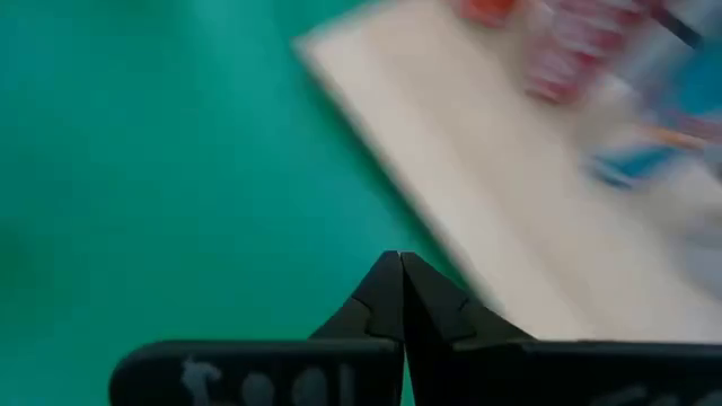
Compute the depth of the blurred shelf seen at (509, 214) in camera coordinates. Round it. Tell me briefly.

From the viewpoint of this photo, the blurred shelf seen at (509, 214) is 26cm away.

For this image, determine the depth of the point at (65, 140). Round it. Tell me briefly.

The z-distance from the camera to the point at (65, 140) is 34cm.

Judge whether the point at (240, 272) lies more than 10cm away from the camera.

Yes

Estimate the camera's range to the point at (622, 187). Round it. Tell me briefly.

The point at (622, 187) appears at a camera distance of 26cm.

